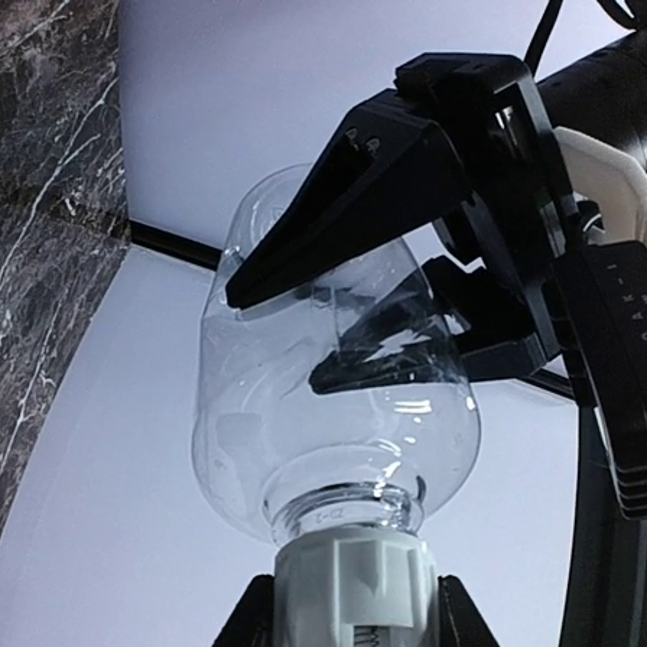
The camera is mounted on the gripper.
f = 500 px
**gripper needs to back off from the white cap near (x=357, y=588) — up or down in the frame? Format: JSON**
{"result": "down"}

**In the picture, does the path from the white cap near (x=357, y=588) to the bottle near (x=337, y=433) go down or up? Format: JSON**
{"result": "up"}

